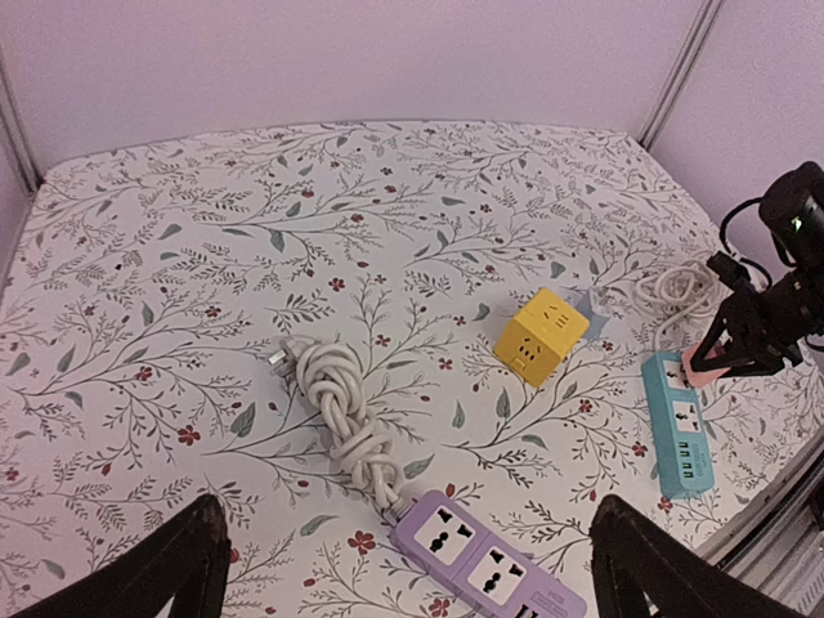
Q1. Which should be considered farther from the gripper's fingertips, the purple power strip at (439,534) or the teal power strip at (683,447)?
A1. the teal power strip

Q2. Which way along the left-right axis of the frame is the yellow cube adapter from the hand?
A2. right

